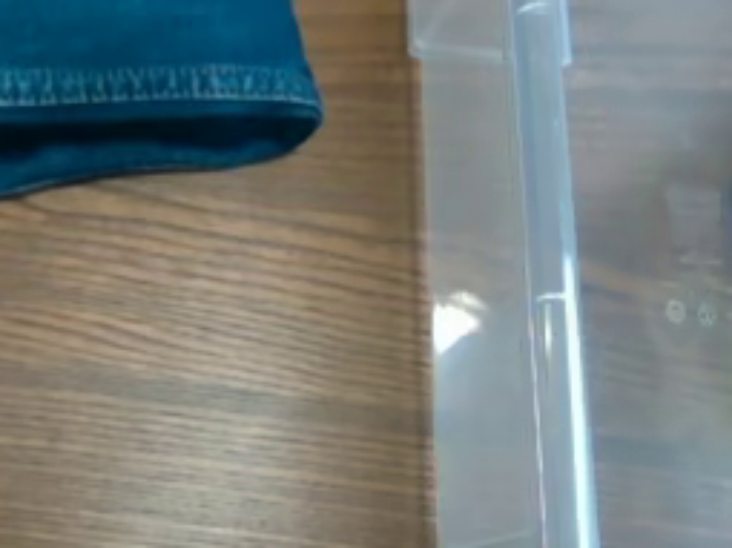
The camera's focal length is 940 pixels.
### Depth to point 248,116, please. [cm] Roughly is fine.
34

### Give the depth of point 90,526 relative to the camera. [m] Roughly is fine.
0.31

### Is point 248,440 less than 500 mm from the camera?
Yes.

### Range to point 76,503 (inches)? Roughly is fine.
12

